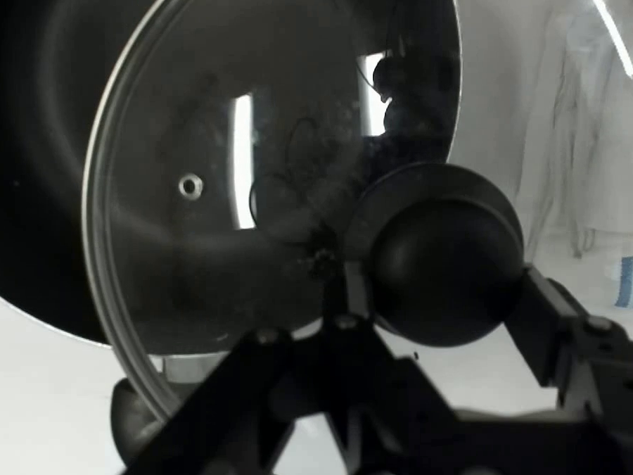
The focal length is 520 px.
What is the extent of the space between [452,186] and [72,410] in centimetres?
33.6

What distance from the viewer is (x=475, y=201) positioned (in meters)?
0.159

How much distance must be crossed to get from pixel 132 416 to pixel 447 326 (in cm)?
19.8

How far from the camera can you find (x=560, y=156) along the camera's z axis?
13.42 inches

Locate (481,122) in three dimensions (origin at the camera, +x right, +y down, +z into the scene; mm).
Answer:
(110, -77, 338)

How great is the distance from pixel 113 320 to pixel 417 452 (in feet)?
0.515

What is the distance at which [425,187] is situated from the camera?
6.50 inches

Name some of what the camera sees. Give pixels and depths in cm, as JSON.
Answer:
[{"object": "knob", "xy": [446, 272], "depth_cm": 15.2}]

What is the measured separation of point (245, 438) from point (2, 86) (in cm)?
29.5

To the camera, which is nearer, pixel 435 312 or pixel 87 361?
pixel 435 312

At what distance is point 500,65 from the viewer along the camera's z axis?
1.081 ft

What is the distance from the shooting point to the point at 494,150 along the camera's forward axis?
1.123 ft

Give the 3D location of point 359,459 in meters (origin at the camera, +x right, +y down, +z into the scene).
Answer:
(0.009, 0.045, 0.104)

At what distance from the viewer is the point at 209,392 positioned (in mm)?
100

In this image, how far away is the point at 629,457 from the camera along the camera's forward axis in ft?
0.246

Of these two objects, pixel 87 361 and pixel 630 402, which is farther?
pixel 87 361

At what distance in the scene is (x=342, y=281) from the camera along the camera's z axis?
15.4cm

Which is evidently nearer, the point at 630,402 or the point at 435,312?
the point at 630,402
